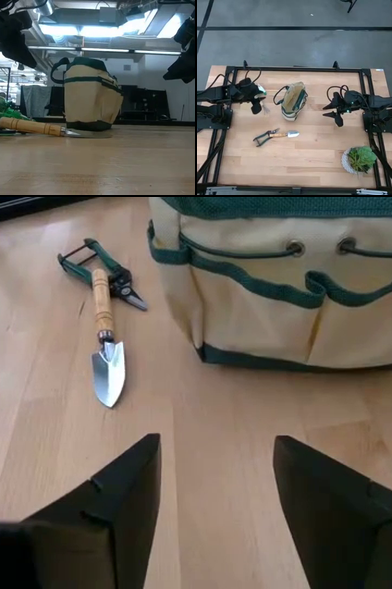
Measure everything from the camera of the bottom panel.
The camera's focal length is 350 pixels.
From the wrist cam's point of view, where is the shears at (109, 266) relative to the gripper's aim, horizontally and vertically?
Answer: left by 10.6 centimetres, up by 5.1 centimetres
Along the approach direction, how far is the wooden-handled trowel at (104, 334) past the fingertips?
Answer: 23.5 centimetres
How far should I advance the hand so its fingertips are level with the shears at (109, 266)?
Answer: 34.6 centimetres
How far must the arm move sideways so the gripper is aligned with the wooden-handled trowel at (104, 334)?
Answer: left by 9.1 centimetres
